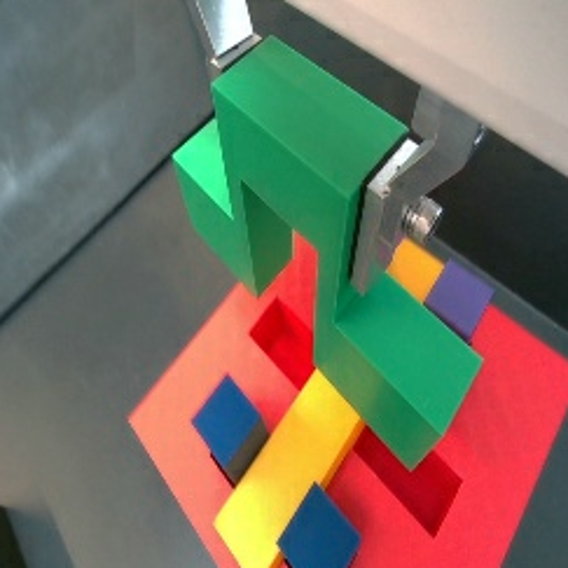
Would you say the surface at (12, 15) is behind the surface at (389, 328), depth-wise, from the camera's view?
Yes.
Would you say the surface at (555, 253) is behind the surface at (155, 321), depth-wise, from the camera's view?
No.
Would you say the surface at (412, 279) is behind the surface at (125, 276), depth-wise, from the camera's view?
No.
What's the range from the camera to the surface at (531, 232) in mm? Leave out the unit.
295
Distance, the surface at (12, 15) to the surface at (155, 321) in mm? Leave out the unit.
302
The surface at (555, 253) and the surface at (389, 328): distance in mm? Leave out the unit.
226
